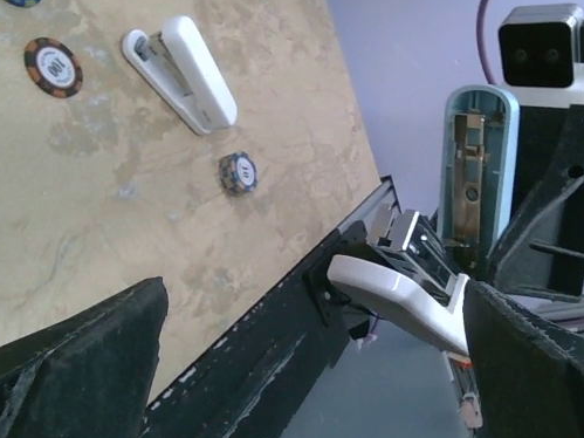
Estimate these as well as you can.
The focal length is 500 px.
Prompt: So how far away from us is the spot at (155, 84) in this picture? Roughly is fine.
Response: 16 in

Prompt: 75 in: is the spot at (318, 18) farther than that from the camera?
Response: no

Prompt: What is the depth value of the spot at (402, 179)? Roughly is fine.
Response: 35 in

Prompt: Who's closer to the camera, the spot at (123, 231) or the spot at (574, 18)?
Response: the spot at (574, 18)

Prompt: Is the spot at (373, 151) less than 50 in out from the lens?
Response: yes

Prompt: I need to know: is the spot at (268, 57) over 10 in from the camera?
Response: yes

